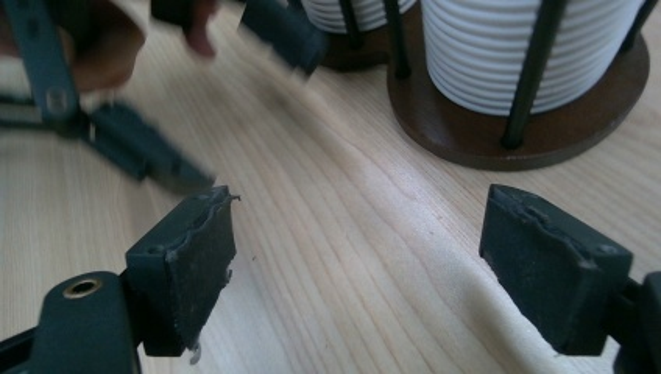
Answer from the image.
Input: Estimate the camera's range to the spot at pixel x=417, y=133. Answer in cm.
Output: 15.8 centimeters
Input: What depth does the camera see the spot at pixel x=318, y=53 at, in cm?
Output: 16.9 centimeters
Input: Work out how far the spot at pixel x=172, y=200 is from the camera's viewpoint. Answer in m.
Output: 0.199 meters
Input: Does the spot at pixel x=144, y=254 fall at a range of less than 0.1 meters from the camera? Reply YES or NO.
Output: YES
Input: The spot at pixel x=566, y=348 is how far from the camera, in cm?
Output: 6.7 centimeters
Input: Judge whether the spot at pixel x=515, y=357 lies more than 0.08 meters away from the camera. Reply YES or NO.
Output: YES
